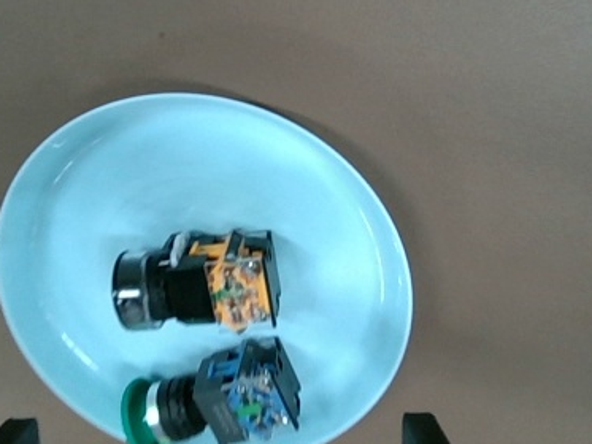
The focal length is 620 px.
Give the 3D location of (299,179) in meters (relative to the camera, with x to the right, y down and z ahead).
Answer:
(0.001, -0.018, 0.257)

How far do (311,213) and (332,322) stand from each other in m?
0.055

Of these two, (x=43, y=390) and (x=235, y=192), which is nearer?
(x=235, y=192)

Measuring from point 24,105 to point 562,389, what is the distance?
27.2 centimetres

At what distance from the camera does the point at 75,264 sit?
0.932 ft

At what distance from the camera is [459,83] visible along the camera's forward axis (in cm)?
23.7

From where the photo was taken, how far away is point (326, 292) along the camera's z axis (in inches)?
10.96

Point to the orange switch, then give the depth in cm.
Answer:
[219,281], 25.0 cm

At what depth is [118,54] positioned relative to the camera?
9.61 inches

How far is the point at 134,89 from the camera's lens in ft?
0.820

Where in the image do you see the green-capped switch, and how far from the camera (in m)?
(219, 397), 0.274 m

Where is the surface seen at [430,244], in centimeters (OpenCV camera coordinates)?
(5.7, 1.0, 26.7)

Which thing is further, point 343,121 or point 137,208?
point 137,208

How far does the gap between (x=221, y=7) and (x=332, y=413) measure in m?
0.188

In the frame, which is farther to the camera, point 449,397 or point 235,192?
point 449,397

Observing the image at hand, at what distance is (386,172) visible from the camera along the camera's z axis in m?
0.255

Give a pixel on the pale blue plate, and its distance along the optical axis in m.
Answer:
[67,191], 0.269 m

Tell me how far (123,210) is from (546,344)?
0.198m

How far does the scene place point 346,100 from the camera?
24.4 cm

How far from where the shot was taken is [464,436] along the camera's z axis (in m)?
0.307
